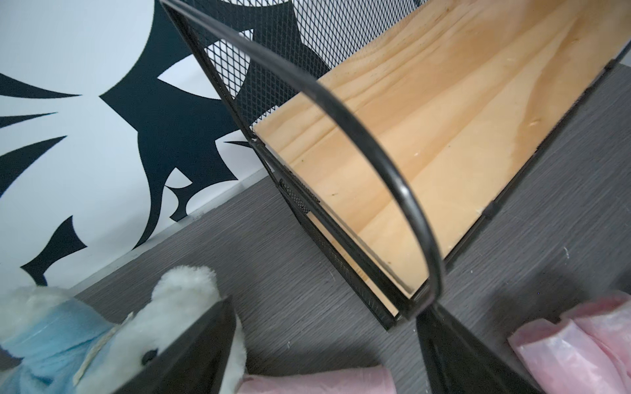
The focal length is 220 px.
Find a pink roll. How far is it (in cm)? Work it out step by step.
Location: (362, 381)
Opposite edges: (243, 380), (392, 380)
Size in pixels = 392 - 243 = 149 px
Actual size ≈ 13.3 cm
Distance = focal length · actual size / size in pixels = 220 · 13.3 / 149 = 19.6 cm
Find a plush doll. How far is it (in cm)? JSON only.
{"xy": [80, 353], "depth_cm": 18.1}
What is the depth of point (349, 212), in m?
0.12
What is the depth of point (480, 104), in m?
0.15
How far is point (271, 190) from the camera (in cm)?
34.5
